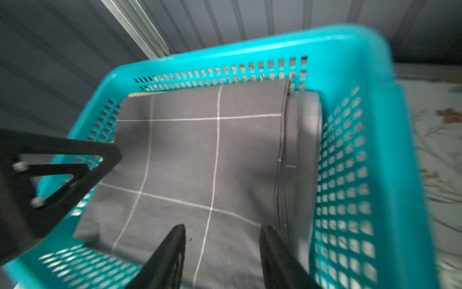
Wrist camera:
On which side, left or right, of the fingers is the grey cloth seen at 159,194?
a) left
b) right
a
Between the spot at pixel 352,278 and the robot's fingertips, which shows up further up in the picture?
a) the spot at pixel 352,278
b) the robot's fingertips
b
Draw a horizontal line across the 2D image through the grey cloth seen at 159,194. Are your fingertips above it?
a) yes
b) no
b
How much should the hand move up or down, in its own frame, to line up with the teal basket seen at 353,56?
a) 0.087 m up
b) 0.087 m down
a
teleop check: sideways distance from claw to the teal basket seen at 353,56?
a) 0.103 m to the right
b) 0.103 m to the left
a
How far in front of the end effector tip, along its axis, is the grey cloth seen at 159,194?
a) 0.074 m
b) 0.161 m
a
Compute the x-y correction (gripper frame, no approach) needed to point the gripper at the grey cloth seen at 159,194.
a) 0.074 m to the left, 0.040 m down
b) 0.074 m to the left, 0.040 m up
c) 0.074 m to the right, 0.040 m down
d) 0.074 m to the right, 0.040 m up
a
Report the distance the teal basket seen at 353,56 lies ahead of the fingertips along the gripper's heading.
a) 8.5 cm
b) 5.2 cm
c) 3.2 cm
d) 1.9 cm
a
